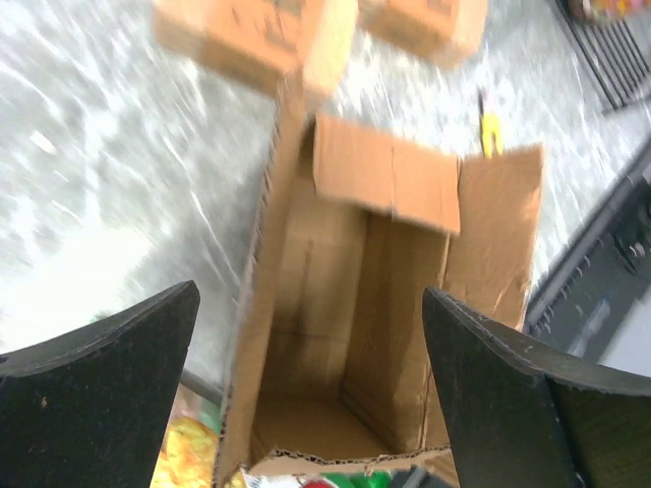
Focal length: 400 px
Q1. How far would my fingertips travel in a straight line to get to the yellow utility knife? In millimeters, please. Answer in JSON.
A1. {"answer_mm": 402}

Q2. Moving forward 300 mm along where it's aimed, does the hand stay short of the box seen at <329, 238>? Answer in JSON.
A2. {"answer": false}

